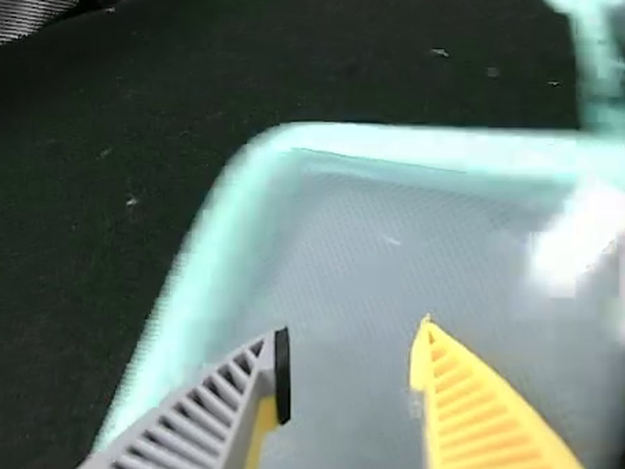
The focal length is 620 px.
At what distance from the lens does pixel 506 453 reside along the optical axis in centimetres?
9.1

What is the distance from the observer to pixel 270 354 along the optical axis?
0.397 ft

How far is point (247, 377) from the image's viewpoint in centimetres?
11.3

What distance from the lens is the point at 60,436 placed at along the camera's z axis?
264 millimetres

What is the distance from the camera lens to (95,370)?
11.09 inches

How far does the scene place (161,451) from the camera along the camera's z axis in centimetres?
9.2

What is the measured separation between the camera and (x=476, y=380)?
0.11 metres

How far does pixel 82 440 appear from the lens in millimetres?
260

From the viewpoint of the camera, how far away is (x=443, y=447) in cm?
9.5
